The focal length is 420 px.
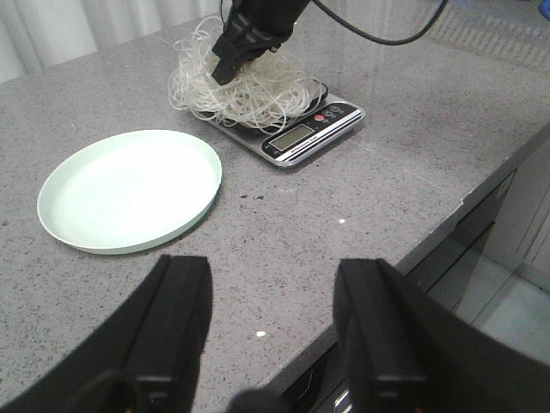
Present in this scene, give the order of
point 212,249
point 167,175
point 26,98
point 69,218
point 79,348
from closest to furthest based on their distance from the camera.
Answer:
point 79,348 → point 212,249 → point 69,218 → point 167,175 → point 26,98

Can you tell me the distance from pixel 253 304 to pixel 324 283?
0.204 feet

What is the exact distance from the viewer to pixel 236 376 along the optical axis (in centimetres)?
30.2

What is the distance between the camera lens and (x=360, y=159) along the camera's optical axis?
47.9cm

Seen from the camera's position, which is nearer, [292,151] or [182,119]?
[292,151]

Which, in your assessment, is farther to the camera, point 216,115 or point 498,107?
point 498,107

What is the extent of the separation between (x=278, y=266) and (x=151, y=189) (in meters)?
0.17

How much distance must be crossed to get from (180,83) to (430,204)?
0.31 m

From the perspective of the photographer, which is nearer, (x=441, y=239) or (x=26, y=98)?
(x=441, y=239)

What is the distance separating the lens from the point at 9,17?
66.7 centimetres

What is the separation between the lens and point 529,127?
0.51 metres

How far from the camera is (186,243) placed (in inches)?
15.55

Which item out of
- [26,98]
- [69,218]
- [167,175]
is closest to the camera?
[69,218]

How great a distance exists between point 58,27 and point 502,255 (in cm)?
130.3

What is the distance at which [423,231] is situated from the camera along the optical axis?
0.40m

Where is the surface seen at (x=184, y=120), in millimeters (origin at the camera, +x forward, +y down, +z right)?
(559, -89, -121)

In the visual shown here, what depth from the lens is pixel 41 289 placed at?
1.200ft

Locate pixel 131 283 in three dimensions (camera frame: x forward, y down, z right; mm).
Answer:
(365, 83, -124)

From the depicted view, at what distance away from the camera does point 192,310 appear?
0.09 m

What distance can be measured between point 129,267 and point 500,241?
47.16 inches

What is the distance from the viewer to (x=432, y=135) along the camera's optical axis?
50.7cm

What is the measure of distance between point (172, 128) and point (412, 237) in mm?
328

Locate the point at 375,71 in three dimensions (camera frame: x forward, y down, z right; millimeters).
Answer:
(636, -174, 151)
